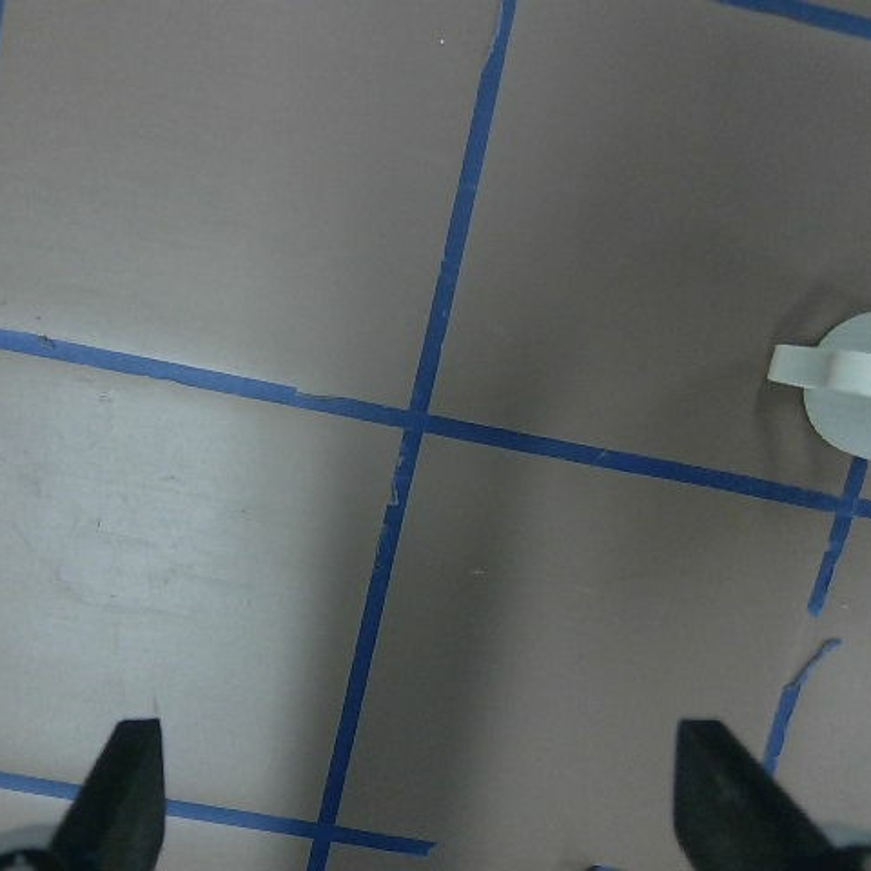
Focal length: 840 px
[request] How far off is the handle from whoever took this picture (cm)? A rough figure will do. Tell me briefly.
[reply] The estimated depth of the handle from the camera is 36 cm.
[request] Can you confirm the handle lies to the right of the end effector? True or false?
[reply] True.
